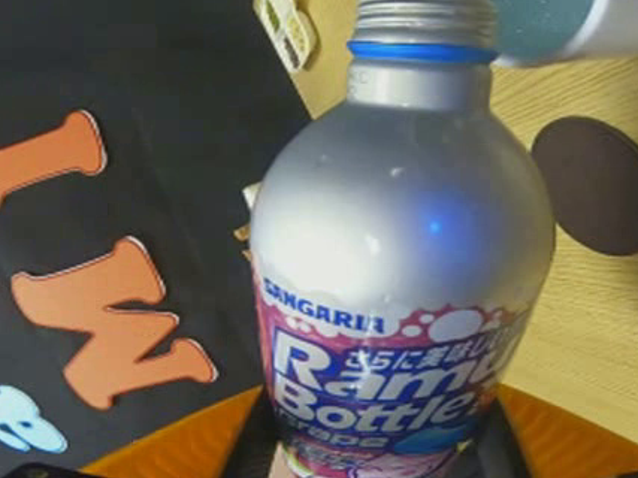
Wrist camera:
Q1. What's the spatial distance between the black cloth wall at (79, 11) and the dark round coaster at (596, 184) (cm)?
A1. 71.0 centimetres

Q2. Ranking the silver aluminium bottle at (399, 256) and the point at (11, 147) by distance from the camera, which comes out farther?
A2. The point at (11, 147)

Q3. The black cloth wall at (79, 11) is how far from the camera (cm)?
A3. 58.2 centimetres

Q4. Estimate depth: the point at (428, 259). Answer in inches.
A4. 2.9 inches

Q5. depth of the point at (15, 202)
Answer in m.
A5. 0.608 metres

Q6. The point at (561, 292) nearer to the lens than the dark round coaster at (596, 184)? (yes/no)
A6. No

